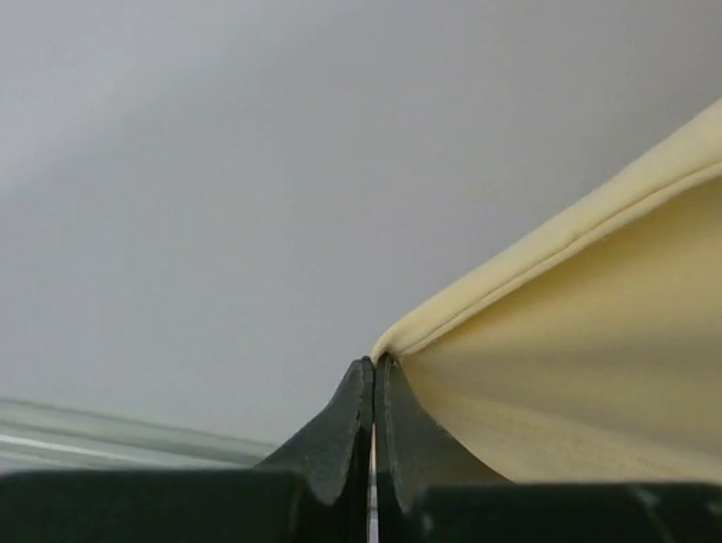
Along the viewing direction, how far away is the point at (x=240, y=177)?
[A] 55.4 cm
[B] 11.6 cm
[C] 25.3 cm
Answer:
C
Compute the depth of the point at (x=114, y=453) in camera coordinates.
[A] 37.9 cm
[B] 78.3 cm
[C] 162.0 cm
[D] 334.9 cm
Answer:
A
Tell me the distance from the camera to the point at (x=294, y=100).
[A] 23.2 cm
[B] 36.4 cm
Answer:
A
